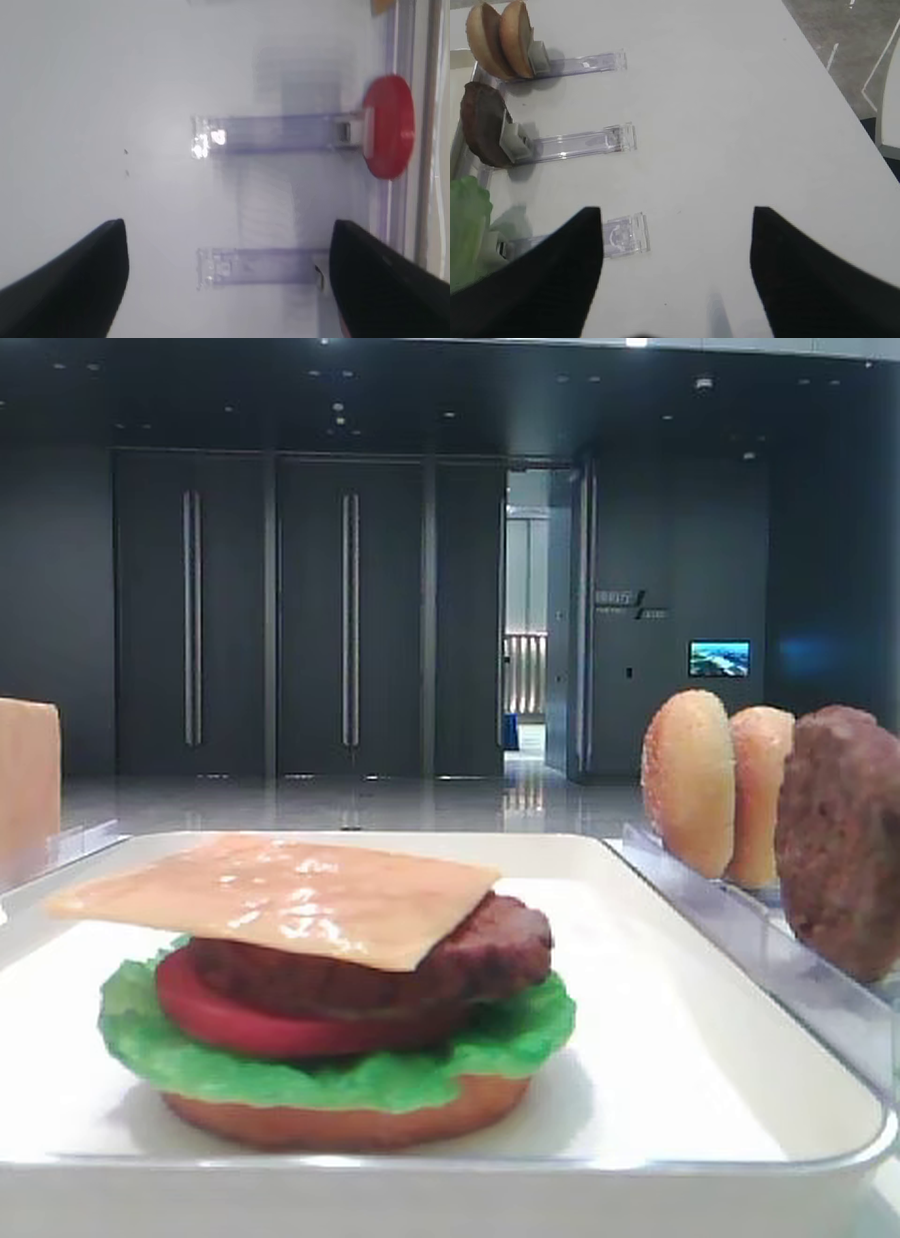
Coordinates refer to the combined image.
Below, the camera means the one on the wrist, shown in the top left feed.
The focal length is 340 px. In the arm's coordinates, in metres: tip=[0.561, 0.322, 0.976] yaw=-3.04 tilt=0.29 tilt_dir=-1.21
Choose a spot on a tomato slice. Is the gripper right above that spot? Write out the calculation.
Tomato slice: at (388, 125)
Where the gripper would land: (240, 162)
Offset right in the image: about 0.108 m
Offset up in the image: about 0.034 m
Image right, in the arm's axes = (cos(yaw), sin(yaw)) = (cos(-3.04), sin(-3.04)) = (-0.995, -0.101)
Image up, in the arm's axes = (-sin(yaw), cos(yaw)) = (0.101, -0.995)
Move = offset right * image right + offset up * image up = 0.108 * (-0.995, -0.101) + 0.034 * (0.101, -0.995) = (-0.104, -0.045) m
New position = tip + move = (0.561, 0.322) + (-0.104, -0.045) = (0.457, 0.277) m
Length of the move = sqrt((-0.104)^2 + (-0.045)^2) = 0.113 m
Lined up (within 0.02 m)? 0.113 >= 0.02, so no
